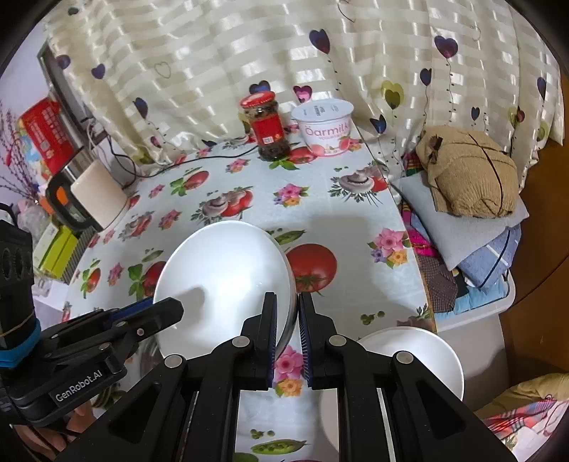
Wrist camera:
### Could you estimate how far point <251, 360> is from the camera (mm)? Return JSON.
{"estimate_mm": 72}

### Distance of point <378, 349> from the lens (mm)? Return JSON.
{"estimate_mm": 138}

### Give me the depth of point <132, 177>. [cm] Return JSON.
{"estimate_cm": 59.8}

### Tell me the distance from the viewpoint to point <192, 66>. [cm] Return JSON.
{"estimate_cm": 35.0}

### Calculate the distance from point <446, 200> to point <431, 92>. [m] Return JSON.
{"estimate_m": 0.263}

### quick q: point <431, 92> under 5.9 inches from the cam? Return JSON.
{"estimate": false}

